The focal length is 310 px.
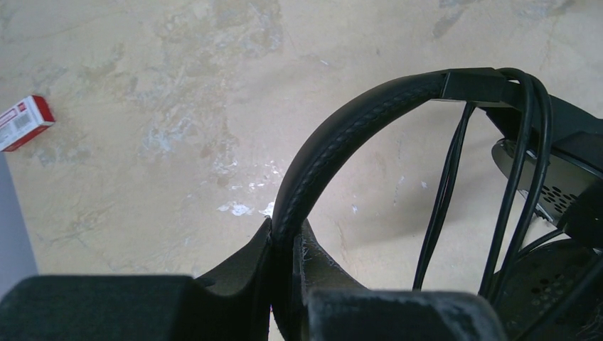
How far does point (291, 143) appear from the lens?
0.32 m

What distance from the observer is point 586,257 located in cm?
15.9

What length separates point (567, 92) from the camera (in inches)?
10.65

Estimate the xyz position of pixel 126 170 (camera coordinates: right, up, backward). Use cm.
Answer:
(-21.2, 0.3, -35.7)

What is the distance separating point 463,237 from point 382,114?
0.24m

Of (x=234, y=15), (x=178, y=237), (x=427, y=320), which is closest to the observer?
(x=427, y=320)

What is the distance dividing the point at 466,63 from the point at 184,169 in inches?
12.19

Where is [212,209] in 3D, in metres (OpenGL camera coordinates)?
(-0.104, -0.041, -0.340)

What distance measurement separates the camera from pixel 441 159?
0.29 meters

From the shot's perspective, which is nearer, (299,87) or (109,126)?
(299,87)

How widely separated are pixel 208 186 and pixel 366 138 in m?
0.27

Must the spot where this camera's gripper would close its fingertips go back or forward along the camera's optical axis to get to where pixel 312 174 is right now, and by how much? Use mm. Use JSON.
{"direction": "back", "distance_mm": 40}

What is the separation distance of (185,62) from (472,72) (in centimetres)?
31.0

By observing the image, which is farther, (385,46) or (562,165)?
(385,46)

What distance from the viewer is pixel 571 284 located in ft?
0.52

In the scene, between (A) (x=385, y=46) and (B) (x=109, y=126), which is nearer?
(A) (x=385, y=46)

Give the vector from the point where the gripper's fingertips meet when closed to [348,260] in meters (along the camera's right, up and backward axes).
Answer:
(0.051, -0.065, -0.167)

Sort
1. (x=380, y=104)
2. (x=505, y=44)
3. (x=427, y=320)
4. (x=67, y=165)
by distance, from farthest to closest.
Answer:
(x=67, y=165), (x=505, y=44), (x=380, y=104), (x=427, y=320)

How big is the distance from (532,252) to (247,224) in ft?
0.82

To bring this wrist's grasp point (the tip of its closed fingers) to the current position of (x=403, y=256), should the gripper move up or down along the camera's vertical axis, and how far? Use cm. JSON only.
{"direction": "down", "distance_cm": 5.8}

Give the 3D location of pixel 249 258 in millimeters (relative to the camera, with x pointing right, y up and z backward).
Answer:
(-17, -26, -91)

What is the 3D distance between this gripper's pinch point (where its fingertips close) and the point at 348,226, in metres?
0.17

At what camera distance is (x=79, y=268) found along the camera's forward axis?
377 mm

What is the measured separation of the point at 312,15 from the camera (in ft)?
1.01

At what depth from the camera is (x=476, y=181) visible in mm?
288

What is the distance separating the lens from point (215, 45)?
329 millimetres

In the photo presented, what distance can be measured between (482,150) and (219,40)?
290mm
